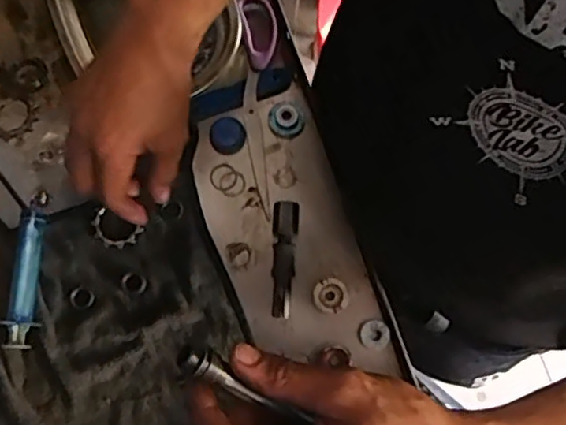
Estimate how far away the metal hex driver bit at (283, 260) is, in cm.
50.6
